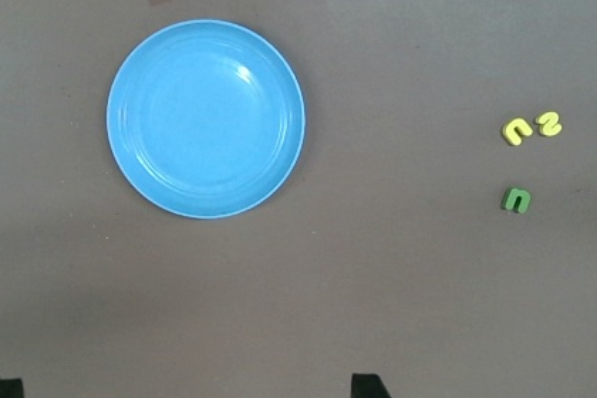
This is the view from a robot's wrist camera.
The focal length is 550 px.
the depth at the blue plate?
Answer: 56.1 cm.
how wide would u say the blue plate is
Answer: 19.7 cm.
